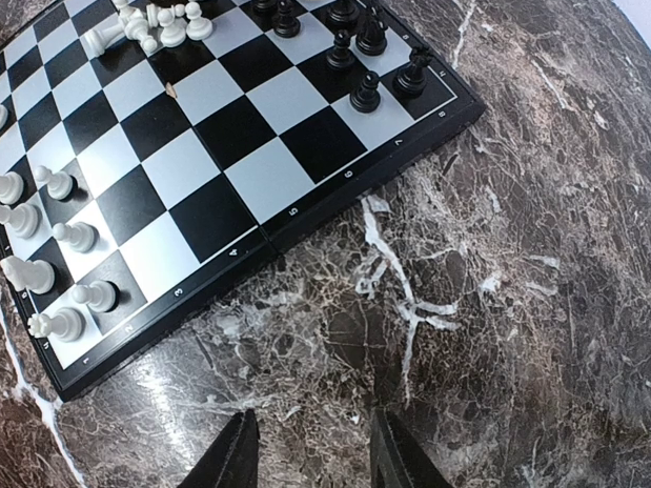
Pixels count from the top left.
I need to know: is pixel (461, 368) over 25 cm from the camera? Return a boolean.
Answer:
false
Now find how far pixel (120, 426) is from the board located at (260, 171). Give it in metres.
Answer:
Estimated: 0.155 m.
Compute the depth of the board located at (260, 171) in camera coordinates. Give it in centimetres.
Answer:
Around 16.7 cm.
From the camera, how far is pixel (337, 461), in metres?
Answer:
It's roughly 0.160 m from the lens.
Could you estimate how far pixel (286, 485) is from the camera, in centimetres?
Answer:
Its depth is about 15.6 cm.
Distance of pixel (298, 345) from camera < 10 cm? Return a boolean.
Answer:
false
